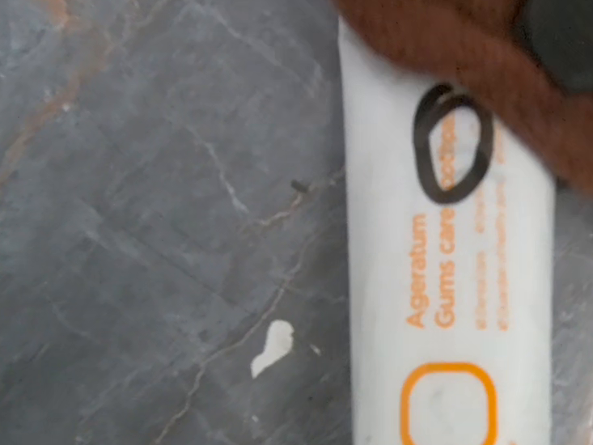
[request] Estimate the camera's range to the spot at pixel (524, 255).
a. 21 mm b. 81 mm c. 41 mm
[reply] b
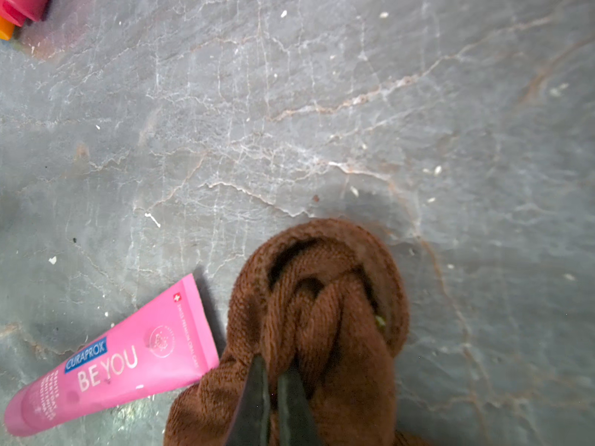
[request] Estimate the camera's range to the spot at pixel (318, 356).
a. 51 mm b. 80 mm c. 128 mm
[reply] b
